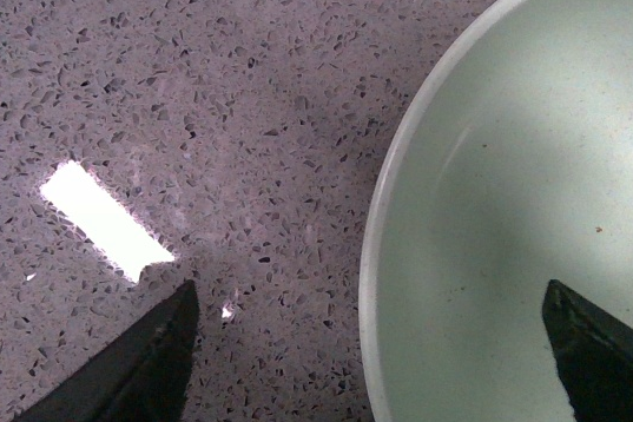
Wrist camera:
Q: lateral offset of the green bowl at (544,158) from the end effector's fingertips.
Options: right 54 mm | left 54 mm
Answer:
right 54 mm
How far forward must the end effector still travel before its fingertips draw level with the green bowl at (544,158)?
Options: 87 mm | 43 mm
Answer:
43 mm
